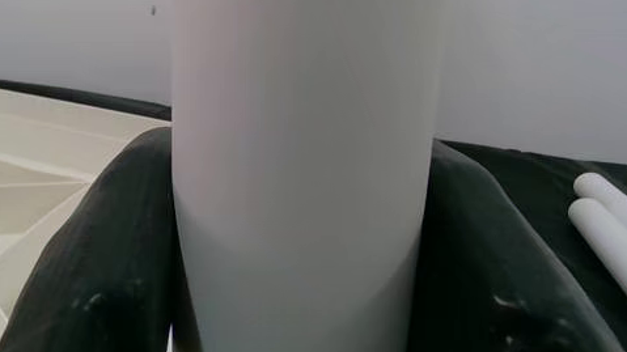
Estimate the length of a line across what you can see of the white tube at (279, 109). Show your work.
Physical span ≈ 3.2 cm
Edges: (175, 108), (434, 111)
Apparent span = sqrt((434 - 175)^2 + (111 - 108)^2) = 259 px
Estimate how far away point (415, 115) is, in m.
0.063
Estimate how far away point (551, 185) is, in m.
0.412
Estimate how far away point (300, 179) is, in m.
0.060
